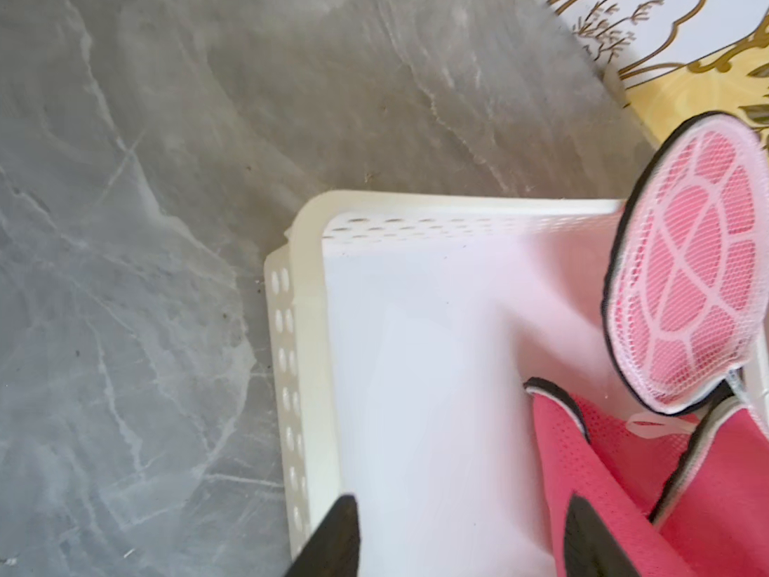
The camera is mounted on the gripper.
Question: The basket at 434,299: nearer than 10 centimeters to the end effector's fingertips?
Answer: no

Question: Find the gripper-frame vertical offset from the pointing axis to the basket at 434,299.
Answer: down by 5.3 centimeters

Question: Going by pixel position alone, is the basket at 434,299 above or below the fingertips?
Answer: above

